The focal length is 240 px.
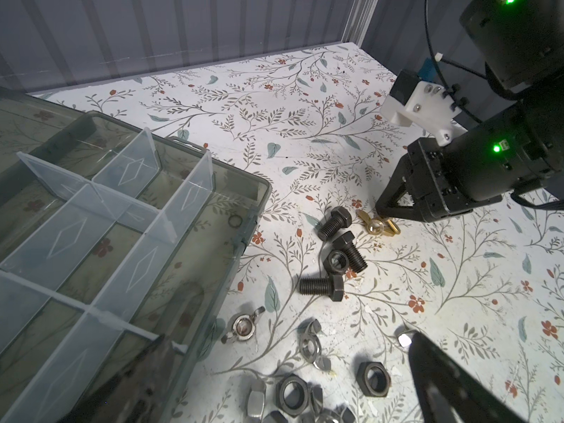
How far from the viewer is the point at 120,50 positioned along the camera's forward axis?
360 millimetres

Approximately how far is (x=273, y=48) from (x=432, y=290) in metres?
0.511

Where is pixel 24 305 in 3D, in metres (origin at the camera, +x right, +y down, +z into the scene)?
(-0.180, 0.062, 0.173)

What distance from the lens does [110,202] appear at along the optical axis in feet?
0.669

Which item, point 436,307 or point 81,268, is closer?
point 81,268

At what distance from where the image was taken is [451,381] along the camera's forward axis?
2.72 inches

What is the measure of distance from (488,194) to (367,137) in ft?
0.742

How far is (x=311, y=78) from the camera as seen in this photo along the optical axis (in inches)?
17.51

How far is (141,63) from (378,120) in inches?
15.69

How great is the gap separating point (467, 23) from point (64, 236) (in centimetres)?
31.0

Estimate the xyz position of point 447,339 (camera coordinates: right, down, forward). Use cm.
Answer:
(16.5, 12.0, 23.0)

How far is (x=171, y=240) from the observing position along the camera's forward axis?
0.211 m

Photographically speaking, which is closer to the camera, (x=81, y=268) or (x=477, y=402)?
(x=477, y=402)

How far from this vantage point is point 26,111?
11.14 inches

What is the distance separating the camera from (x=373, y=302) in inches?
9.38

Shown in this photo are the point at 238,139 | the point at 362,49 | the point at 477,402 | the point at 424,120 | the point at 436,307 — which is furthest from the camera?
the point at 362,49

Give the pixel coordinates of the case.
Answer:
(256,197)

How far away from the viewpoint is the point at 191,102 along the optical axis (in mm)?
350
